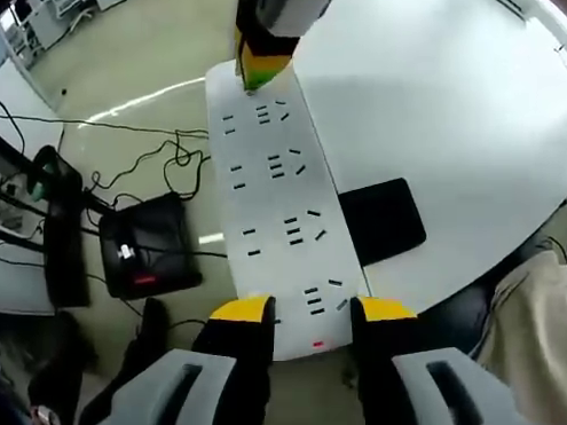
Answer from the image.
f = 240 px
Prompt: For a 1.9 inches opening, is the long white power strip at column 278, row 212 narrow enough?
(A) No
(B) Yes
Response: (A) No

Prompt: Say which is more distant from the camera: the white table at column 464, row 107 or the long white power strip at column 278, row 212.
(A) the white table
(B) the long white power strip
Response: (A) the white table

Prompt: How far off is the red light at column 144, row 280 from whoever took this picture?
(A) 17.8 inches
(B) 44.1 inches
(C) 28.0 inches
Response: (C) 28.0 inches

